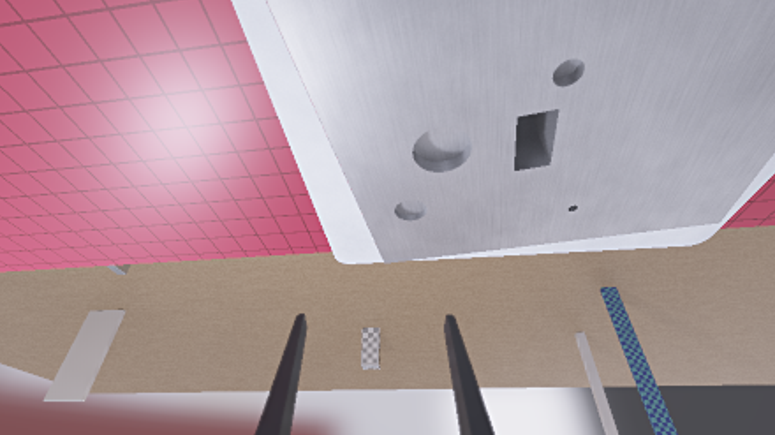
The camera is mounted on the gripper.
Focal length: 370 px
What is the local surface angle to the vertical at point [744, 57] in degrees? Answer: 90
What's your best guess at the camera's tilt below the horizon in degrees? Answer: 39
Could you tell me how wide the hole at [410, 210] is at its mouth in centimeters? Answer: 1.8
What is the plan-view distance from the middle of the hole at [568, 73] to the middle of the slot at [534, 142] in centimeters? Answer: 3.3
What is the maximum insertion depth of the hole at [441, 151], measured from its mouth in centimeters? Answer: 0.8
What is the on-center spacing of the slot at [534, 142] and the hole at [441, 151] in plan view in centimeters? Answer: 4.2
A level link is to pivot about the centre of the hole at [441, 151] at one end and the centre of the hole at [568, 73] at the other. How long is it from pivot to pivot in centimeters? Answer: 5.8
